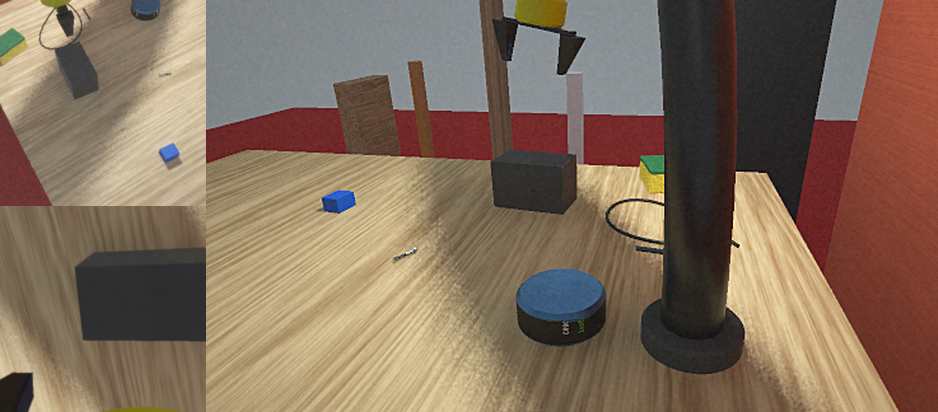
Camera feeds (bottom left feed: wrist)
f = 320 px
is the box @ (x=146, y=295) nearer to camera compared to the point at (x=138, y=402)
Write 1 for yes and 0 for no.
1
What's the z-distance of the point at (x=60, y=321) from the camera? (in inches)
14.5 inches.
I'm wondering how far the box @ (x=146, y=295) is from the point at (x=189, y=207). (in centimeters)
~10.5 centimeters
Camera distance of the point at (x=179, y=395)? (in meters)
Approximately 0.371 meters.
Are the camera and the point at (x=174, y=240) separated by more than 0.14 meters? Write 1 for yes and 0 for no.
1
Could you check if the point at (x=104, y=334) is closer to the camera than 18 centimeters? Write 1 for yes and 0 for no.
0
